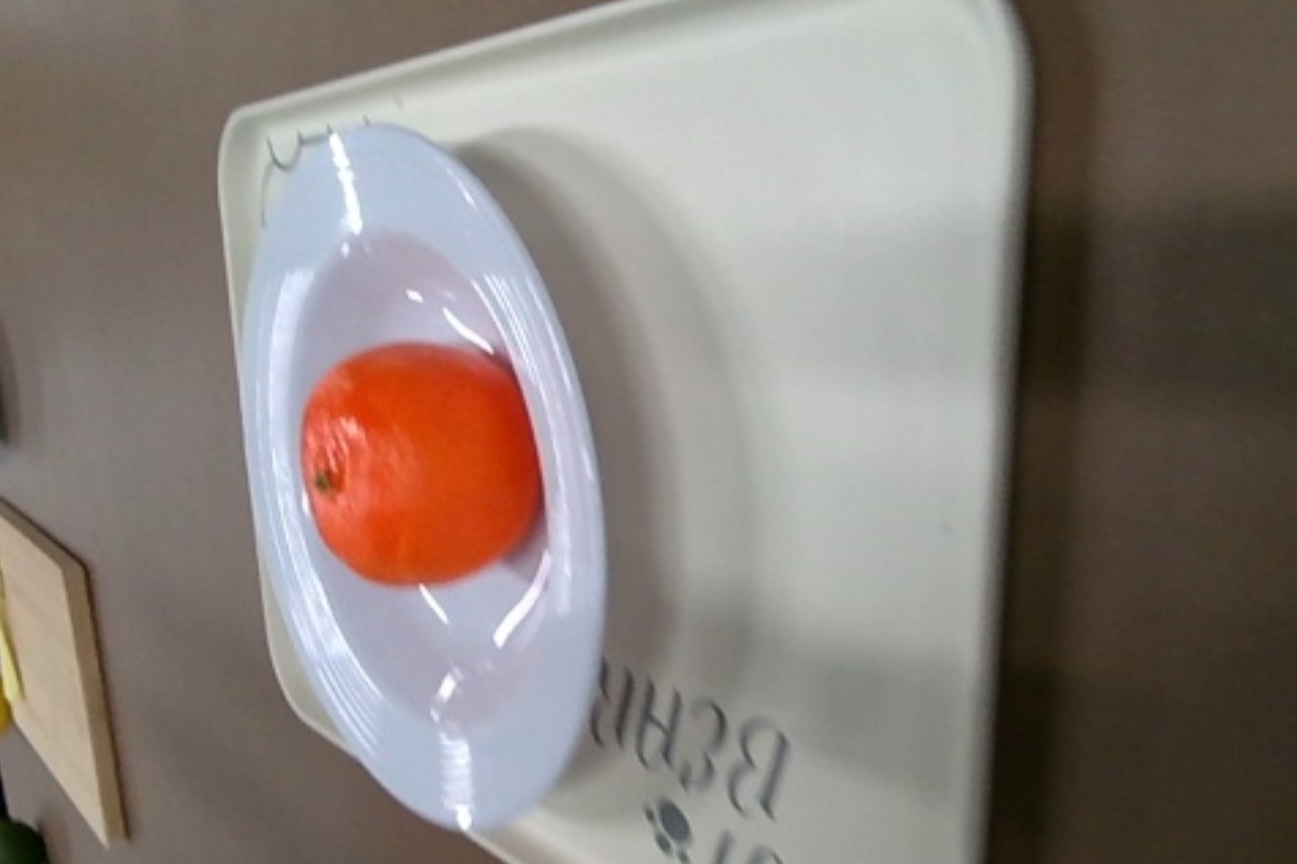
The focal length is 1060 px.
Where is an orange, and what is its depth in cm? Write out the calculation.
Pixel: (415, 451)
Endpoints: (412, 343), (426, 583)
Span in the image = sqrt((426 - 412)**2 + (583 - 343)**2) = 240 px
Real span ~ 6.9 cm
Depth = focal length * real span / span in the image = 1060 * 6.9 / 240 = 30.5 cm
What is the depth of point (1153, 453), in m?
0.194
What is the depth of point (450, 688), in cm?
36.5
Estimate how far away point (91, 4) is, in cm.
58.5
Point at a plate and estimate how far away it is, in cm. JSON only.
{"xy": [453, 688], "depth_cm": 36.5}
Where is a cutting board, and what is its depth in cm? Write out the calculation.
Pixel: (47, 592)
Endpoints: (28, 522), (83, 817)
Span in the image = sqrt((83 - 28)**2 + (817 - 522)**2) = 300 px
Real span ~ 25.5 cm
Depth = focal length * real span / span in the image = 1060 * 25.5 / 300 = 90.1 cm
